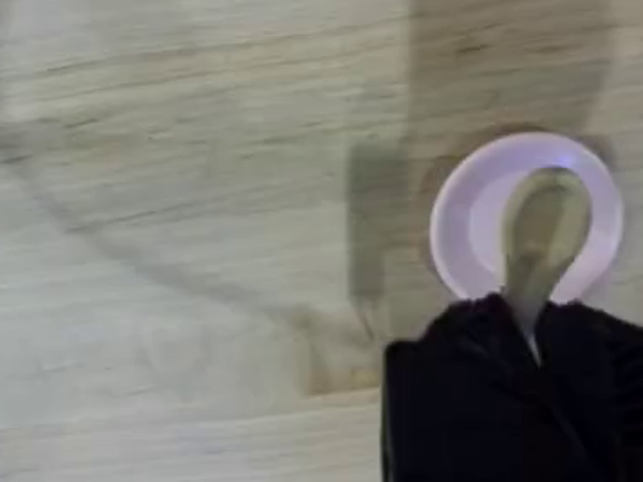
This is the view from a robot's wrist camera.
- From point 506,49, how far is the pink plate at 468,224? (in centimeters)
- 6.9 centimeters
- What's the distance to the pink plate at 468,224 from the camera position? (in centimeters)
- 26.7 centimeters
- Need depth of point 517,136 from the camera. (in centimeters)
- 24.8 centimeters
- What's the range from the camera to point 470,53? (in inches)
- 9.8 inches
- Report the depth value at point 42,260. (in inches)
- 11.1 inches
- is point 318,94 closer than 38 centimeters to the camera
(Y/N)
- Y
